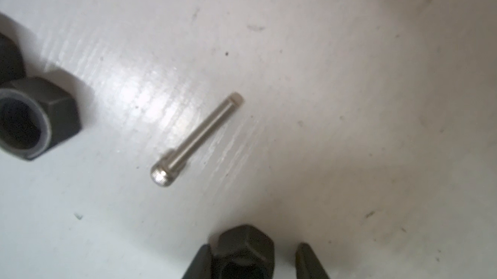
Prompt: If the silver bolt @ (164, 171) were shoved sideways into the black nut @ (245, 246), which side of the silver bolt @ (164, 171) would take the hit, right or left, as the camera sees it?
a. left
b. right
Response: b.

Prompt: If the photo were cut along a vertical line running between the silver bolt @ (164, 171) and the black nut @ (245, 246), which piece would hold the black nut @ (245, 246), the left or right one?
a. left
b. right
Response: b.

